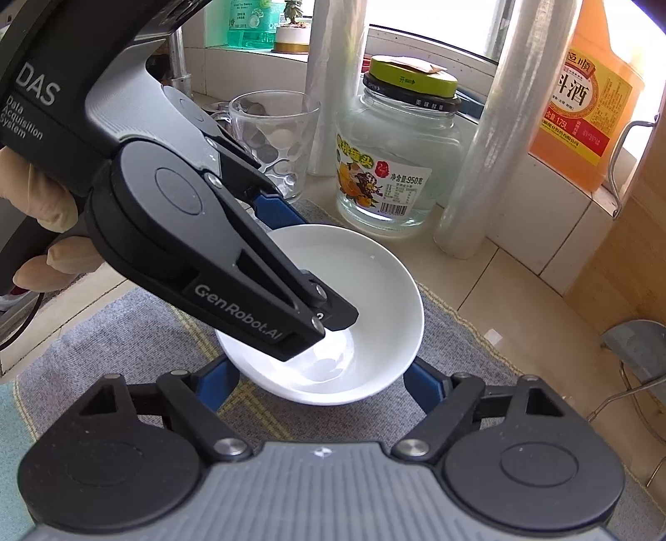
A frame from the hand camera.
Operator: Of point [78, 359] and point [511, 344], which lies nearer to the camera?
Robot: Point [78, 359]
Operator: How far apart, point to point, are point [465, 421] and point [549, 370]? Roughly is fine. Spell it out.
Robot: Two hundred seven millimetres
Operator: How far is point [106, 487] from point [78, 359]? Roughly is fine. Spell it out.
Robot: One hundred eighty-five millimetres
